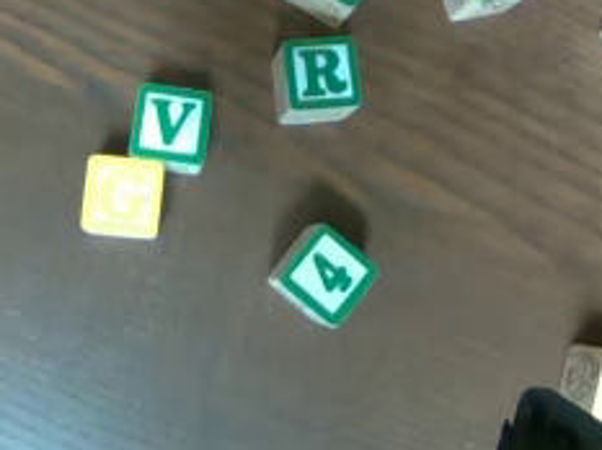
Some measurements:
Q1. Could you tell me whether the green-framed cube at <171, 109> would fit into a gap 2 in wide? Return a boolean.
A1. True

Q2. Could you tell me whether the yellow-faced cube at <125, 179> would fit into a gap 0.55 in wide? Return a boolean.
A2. False

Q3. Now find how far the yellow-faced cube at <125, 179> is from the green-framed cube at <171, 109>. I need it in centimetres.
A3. 3.4 cm.

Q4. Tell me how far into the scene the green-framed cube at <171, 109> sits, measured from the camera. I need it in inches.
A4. 13.3 in.

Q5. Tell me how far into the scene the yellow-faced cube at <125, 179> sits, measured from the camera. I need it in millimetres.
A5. 332 mm.

